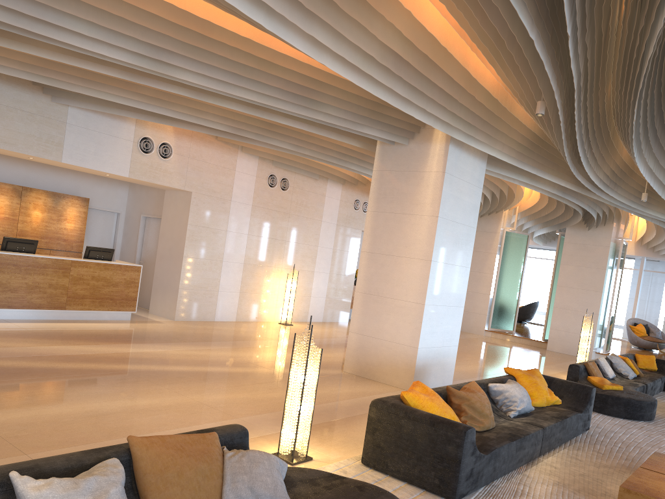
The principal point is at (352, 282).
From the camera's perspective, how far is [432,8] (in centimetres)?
533

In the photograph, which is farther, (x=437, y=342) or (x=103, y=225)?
(x=103, y=225)

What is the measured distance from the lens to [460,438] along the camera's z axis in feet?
14.2

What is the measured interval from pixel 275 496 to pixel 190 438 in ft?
1.87

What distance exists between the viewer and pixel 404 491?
4.43 m

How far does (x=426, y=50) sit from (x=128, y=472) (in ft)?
15.3

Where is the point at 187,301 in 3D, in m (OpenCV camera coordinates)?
(-3.36, 0.39, 11.72)

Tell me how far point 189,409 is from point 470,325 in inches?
538

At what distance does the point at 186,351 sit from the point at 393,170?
4124 millimetres

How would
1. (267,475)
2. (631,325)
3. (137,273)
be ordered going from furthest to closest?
(631,325) → (137,273) → (267,475)

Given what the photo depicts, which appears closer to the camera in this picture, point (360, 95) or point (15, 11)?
point (15, 11)

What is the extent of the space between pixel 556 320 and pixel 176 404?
13043 mm

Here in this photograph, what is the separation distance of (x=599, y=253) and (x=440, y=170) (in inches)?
378

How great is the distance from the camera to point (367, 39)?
5395mm

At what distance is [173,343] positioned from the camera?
914 cm

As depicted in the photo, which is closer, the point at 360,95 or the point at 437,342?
the point at 360,95

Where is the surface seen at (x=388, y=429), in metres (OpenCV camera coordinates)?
(0.30, 1.20, 4.70)

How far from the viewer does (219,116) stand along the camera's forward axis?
30.1 ft

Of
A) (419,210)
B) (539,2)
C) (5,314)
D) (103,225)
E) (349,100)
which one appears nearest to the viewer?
(539,2)

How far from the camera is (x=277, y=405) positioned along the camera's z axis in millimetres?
6417

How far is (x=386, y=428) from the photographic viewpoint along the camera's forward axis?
471 cm

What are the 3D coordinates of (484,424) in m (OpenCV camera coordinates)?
(1.24, 1.33, 5.38)

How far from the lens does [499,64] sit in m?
5.69
